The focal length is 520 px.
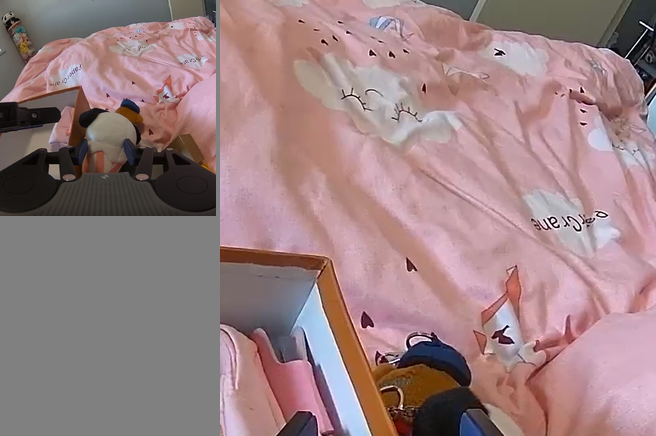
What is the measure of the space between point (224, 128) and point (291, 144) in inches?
2.52

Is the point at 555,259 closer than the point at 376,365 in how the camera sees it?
No

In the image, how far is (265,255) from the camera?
0.24 m

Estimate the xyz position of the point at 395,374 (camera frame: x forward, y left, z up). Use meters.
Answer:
(0.302, 0.025, -0.094)

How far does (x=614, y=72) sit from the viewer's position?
3.992ft

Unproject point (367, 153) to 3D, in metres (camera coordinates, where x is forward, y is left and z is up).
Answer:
(0.503, 0.068, 0.063)

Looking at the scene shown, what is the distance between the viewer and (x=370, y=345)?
0.37 meters

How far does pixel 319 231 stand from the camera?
0.39 m

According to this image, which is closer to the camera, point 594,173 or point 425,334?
point 425,334

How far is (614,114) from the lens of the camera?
1.18m

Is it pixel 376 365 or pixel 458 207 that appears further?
pixel 458 207

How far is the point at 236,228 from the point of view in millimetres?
376

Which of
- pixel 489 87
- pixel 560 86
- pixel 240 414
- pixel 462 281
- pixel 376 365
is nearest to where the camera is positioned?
pixel 240 414

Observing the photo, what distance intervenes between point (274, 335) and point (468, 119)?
19.90 inches

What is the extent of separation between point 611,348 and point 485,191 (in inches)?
9.50

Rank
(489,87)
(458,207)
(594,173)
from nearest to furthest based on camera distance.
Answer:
1. (458,207)
2. (594,173)
3. (489,87)

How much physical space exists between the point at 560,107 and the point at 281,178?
66.3 centimetres

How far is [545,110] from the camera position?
3.015ft

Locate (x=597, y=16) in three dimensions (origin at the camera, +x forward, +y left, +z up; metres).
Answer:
(2.349, -0.794, 1.012)

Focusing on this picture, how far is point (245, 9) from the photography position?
560 millimetres

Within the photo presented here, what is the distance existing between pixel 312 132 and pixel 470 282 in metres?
0.21

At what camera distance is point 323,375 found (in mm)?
236

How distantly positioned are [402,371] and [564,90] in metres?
0.82
